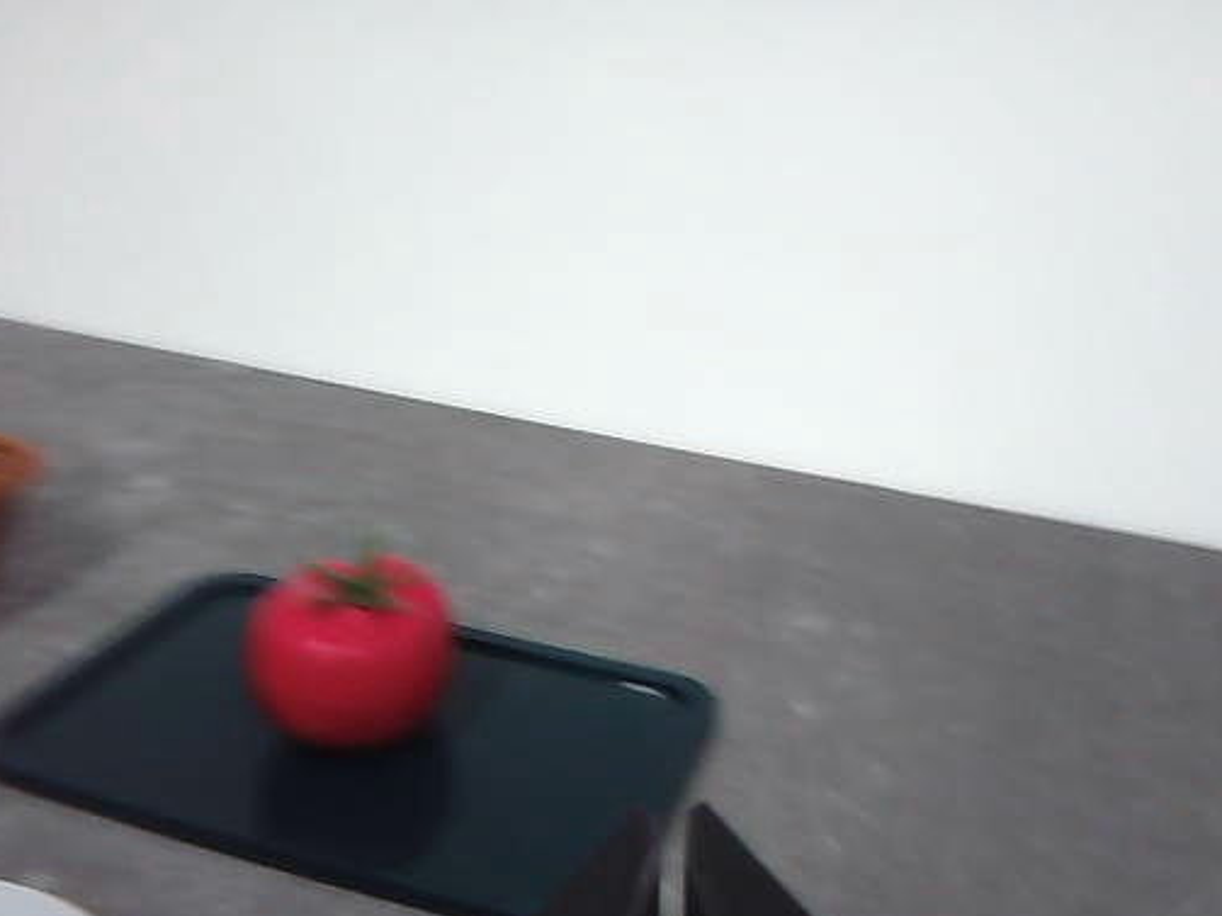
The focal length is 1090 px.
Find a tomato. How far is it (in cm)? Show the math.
Pixel: (346, 637)
Opposite edges: (245, 667), (452, 639)
Apparent span = √((452 - 245)² + (667 - 639)²) = 209 px
Actual span ≈ 7.8 cm
Depth = focal length · actual span / apparent span = 1090 · 7.8 / 209 = 40.7 cm
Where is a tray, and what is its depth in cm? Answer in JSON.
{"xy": [465, 820], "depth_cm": 41.4}
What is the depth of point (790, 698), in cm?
50.6
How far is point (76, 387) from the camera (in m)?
0.759
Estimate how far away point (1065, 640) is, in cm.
57.4
